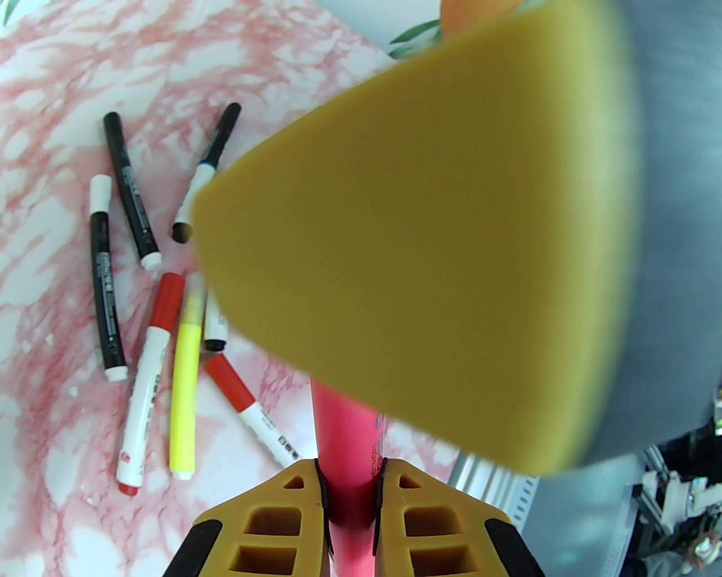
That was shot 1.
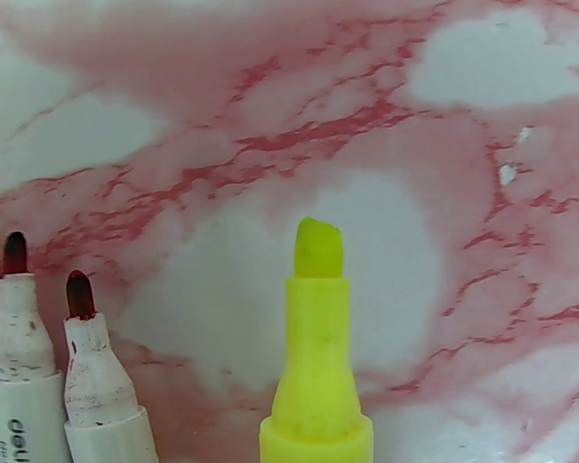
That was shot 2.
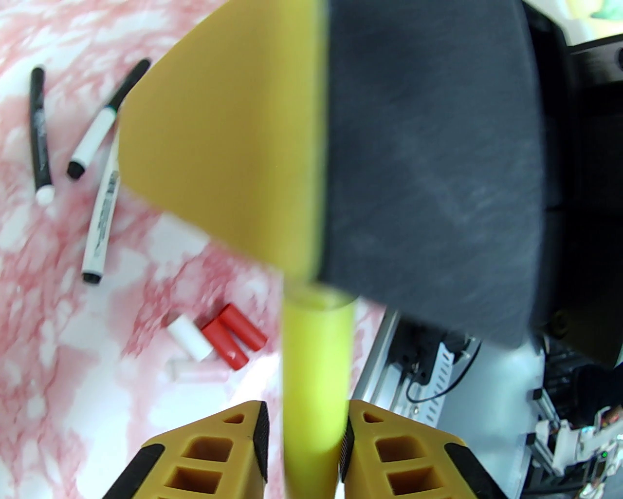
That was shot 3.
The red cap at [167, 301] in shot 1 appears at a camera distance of 0.22 m.
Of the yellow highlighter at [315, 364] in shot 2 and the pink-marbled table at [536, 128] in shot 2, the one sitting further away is the pink-marbled table.
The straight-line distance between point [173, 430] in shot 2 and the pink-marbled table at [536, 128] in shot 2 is 0.09 m.
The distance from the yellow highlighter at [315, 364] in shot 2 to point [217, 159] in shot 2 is 0.05 m.
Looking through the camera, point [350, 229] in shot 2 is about 0.10 m away.
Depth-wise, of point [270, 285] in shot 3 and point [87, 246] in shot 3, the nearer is point [87, 246] in shot 3.
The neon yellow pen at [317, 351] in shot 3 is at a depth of 0.07 m.
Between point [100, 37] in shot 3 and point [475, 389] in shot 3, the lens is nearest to point [100, 37] in shot 3.
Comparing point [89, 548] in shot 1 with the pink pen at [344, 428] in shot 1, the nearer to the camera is the pink pen at [344, 428] in shot 1.
